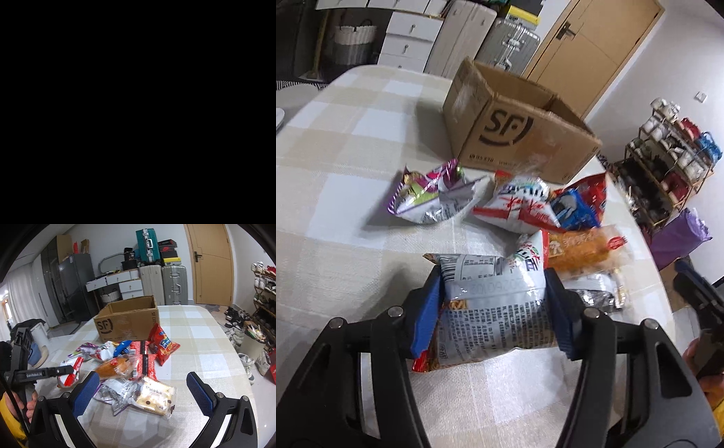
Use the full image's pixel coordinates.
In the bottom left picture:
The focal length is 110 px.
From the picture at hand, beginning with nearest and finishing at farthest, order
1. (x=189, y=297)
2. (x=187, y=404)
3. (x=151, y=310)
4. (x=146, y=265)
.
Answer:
(x=187, y=404) → (x=151, y=310) → (x=146, y=265) → (x=189, y=297)

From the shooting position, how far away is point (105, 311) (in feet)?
1.384

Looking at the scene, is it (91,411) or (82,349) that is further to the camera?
(82,349)

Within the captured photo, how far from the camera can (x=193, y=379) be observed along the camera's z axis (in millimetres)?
87

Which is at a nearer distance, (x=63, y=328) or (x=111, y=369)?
(x=111, y=369)

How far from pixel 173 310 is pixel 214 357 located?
0.397 meters

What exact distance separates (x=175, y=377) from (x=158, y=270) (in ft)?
5.515

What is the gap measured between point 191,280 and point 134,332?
2.190 meters

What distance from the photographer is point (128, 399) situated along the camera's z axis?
185 millimetres

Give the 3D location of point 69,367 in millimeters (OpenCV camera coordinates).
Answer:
(-170, 57, 199)

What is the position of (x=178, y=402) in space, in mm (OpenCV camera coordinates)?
(76, 128, 193)

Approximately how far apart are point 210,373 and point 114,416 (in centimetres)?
25.7

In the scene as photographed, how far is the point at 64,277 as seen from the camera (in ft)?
5.275

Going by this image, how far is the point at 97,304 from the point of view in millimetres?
2104

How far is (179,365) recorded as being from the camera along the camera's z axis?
27.5 cm

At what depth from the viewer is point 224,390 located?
0.179m

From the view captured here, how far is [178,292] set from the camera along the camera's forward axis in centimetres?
153.1
